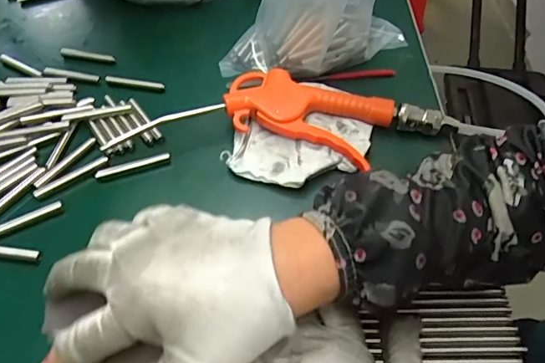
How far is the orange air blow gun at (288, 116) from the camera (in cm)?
39.1
